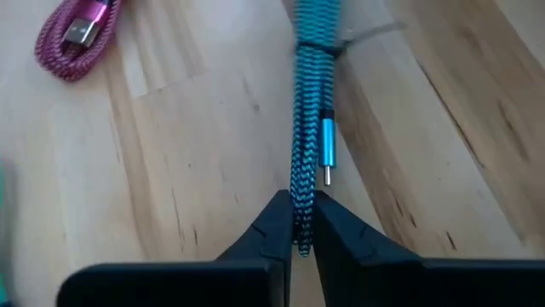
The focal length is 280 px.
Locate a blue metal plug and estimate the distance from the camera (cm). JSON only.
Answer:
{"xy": [328, 147], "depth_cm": 10.6}

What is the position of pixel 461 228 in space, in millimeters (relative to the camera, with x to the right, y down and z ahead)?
(68, 28, 102)

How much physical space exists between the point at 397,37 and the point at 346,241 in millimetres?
98

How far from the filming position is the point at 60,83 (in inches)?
5.47

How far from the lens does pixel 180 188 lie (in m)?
0.119

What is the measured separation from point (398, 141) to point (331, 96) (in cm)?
3.3

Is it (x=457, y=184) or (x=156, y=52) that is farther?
(x=156, y=52)

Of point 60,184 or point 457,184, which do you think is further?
point 60,184

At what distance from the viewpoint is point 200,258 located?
11.1 cm

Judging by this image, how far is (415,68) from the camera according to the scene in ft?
0.386

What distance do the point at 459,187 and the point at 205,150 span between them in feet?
0.340

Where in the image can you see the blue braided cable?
[304, 128]

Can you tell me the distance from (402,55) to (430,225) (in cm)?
7.2

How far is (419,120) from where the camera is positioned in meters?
0.112

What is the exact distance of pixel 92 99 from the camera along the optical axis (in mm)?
134

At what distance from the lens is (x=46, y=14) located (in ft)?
0.493

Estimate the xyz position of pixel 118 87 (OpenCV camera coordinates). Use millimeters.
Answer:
(-78, -32, 134)

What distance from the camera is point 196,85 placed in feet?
0.423
